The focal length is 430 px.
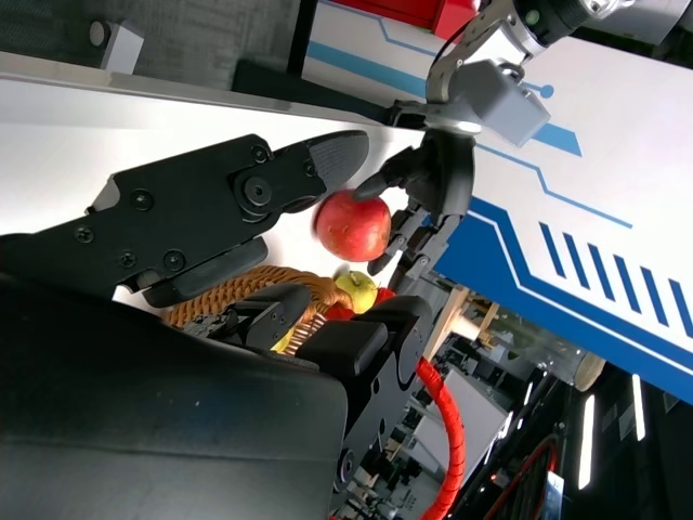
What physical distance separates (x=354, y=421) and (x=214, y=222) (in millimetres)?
56

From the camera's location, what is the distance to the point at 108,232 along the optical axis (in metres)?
0.065

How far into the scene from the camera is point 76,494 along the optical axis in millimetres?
49

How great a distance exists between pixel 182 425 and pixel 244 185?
4.4 centimetres

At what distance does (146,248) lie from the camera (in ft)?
0.226

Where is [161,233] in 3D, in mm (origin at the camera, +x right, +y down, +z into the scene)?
(-31, -5, 71)

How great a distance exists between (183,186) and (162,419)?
0.126 ft

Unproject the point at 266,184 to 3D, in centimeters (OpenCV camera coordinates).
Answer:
(-1.7, -1.6, 8.6)

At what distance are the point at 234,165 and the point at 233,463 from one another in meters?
0.052

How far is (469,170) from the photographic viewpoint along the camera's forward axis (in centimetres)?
38.7

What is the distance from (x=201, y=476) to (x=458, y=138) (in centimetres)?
37.4

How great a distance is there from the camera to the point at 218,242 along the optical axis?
0.079 metres

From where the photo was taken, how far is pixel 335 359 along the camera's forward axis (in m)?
0.111

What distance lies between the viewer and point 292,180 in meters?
0.092

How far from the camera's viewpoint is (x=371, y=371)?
0.113m

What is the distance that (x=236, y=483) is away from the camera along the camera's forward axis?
0.213 feet

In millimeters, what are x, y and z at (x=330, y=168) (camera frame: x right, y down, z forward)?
(-5, -23, 103)
